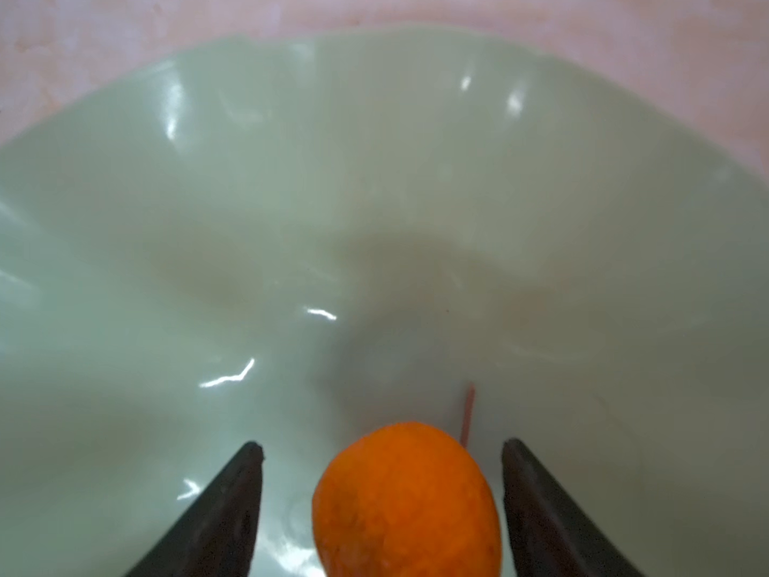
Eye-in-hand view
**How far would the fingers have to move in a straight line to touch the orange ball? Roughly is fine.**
17 mm

